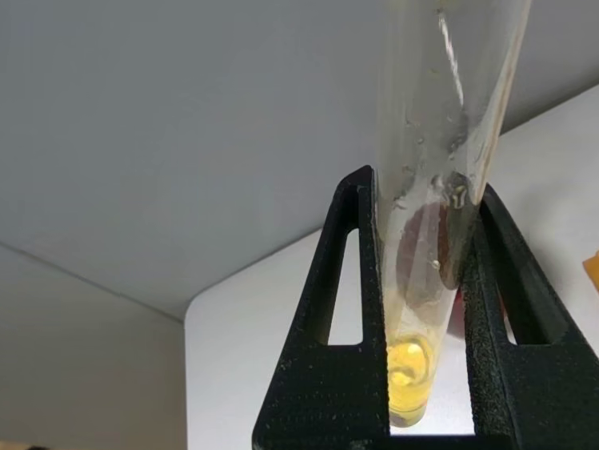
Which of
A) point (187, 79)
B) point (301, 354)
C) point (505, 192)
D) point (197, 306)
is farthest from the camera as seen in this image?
point (197, 306)

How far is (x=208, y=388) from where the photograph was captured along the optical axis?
1.780ft

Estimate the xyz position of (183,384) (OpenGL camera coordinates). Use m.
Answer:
(-0.167, -0.235, -0.800)

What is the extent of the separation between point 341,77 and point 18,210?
11.42 inches

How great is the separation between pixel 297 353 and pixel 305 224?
0.469m

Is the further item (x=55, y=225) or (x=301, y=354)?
(x=55, y=225)

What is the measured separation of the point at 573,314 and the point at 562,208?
0.092 metres

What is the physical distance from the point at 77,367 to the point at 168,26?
49.7 cm

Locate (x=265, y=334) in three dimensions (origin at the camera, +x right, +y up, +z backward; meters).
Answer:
(-0.032, -0.109, -0.533)

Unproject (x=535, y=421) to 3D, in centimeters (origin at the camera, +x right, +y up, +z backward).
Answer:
(3.1, -2.6, -6.6)

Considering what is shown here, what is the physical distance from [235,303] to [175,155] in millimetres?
197

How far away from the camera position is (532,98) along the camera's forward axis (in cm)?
45.4

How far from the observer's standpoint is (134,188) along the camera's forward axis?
465 mm

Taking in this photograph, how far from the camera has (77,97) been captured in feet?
1.274

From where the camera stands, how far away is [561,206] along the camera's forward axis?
1.348ft

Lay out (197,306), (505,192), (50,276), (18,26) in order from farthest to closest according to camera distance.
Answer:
1. (197,306)
2. (50,276)
3. (505,192)
4. (18,26)

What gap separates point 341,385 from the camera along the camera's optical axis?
2.98 inches

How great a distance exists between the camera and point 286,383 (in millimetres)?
77

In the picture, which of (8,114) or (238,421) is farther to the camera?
(238,421)

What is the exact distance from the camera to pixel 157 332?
664 mm

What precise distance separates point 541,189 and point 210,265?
1.137ft

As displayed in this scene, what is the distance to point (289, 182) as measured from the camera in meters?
0.494
